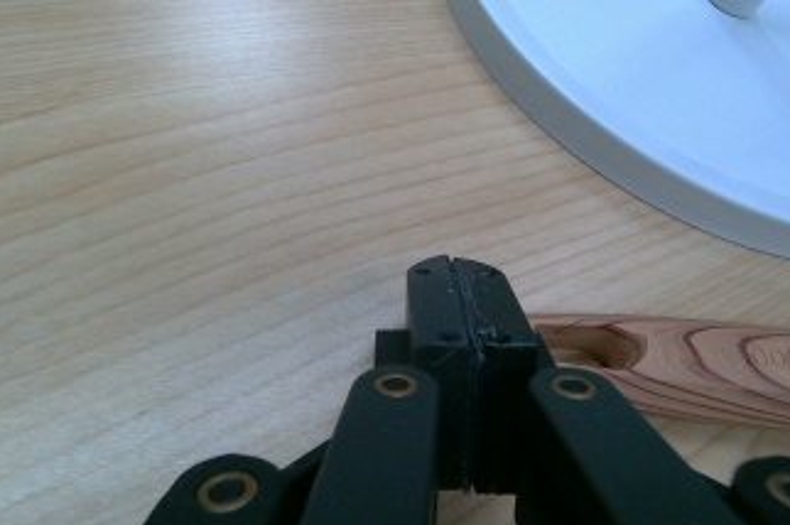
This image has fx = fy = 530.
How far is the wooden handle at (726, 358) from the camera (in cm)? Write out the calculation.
Physical size: about 2.0 cm
Edge pixels: (720, 418), (730, 325)
Size in the image = sqrt((730 - 720)^2 + (418 - 325)^2) = 94 px
Distance = focal length * physical size / size in the image = 530 * 2.0 / 94 = 11.3 cm
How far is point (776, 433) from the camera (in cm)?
12.0
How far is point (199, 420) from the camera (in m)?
0.095
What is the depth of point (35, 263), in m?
0.102
